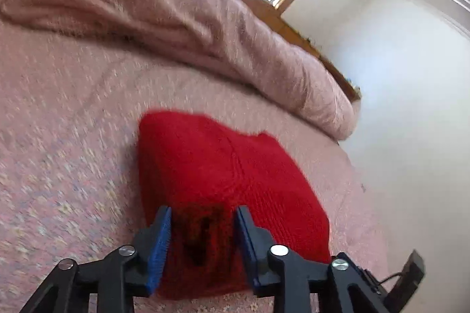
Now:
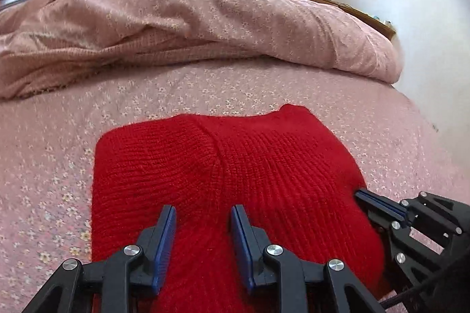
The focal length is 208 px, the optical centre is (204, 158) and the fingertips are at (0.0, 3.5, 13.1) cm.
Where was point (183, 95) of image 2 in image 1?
[188, 95]
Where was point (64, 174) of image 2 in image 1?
[84, 128]
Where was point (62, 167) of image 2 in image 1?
[83, 121]
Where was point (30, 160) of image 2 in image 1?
[40, 100]
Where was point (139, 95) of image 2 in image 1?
[152, 79]
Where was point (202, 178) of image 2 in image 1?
[218, 176]
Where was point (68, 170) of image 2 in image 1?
[88, 126]
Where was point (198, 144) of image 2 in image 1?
[218, 145]
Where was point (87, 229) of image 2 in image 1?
[112, 188]
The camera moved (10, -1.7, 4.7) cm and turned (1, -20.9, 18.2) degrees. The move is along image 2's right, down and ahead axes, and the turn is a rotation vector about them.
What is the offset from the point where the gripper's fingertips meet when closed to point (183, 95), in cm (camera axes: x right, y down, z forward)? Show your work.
Same point in image 1: (188, 95)
Lens distortion: small
With the camera's turn undone = (188, 95) rotated by (-1, 20.9, -18.2) degrees = (245, 94)
Parallax in x = 245 - 183 = 62 px
Pixels from centre = 245 - 204 = 41 px
Depth = (focal length * move right - pixels from centre * move ahead) / parallax = (208 * 10 - 41 * 4.7) / 62 = (2080 - 192.7) / 62 = 1887.3 / 62 = 30.4 cm
Right of the camera: about -3.1 cm
Down from the camera: about -9.6 cm
Offset = (right, down, depth) - fingertips = (-3.1, -9.6, 30.4) - (0.0, 3.5, 13.1) = (-3.1, -13.1, 17.3) cm
Would the fingertips close on that exact spot? no
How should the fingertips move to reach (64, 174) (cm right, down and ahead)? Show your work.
Same point in image 1: (84, 128)
Lens distortion: too large to triangulate
Estimated depth: about 19.7 cm
Right of the camera: about -15.8 cm
Down from the camera: about 1.8 cm
Offset = (right, down, depth) - fingertips = (-15.8, 1.8, 19.7) - (0.0, 3.5, 13.1) = (-15.8, -1.7, 6.6) cm
Would the fingertips close on that exact spot? no
